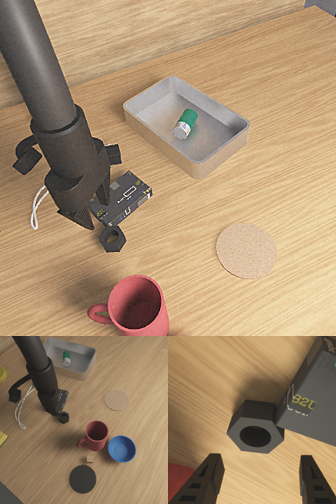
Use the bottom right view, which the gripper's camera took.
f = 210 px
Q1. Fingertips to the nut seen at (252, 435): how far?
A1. approximately 6.2 cm

